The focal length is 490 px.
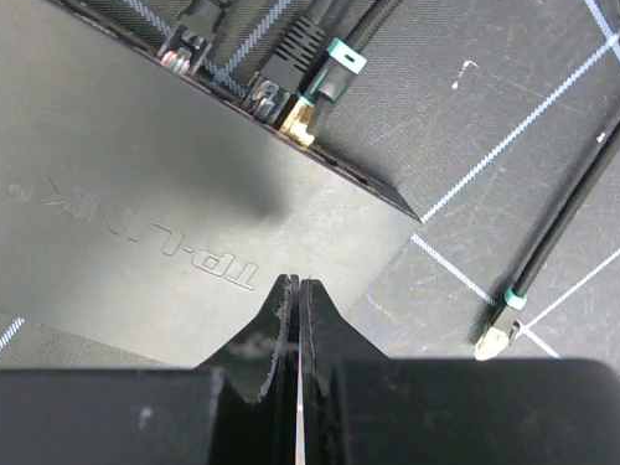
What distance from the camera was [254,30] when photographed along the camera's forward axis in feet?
0.52

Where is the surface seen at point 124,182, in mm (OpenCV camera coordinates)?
(-56, -15, 148)

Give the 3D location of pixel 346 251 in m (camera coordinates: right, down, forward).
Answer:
(0.013, 0.007, 0.179)

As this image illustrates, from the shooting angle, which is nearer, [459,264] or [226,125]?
[226,125]

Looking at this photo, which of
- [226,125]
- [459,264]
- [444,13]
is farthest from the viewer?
[459,264]

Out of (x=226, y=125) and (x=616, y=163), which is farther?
(x=616, y=163)

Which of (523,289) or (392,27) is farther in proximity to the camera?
(523,289)

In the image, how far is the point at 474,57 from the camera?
6.99 inches

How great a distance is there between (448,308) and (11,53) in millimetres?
206

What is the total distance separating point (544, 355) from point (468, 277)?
0.09 m

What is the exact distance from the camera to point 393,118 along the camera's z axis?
183 millimetres

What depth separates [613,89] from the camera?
0.648 feet

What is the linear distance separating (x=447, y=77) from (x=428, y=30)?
0.063ft

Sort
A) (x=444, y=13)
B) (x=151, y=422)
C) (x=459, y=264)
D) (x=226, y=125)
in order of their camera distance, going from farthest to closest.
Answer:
(x=459, y=264) → (x=444, y=13) → (x=226, y=125) → (x=151, y=422)

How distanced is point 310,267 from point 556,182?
12.1 cm

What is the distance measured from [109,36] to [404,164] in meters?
0.12

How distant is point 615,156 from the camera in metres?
0.22

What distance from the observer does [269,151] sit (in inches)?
6.00

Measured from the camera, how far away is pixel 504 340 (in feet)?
0.82

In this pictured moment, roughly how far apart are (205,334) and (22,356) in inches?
3.30

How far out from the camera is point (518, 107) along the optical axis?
0.632 feet

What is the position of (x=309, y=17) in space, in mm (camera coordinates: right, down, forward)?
(0, -69, 156)

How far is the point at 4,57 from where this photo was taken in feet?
0.42
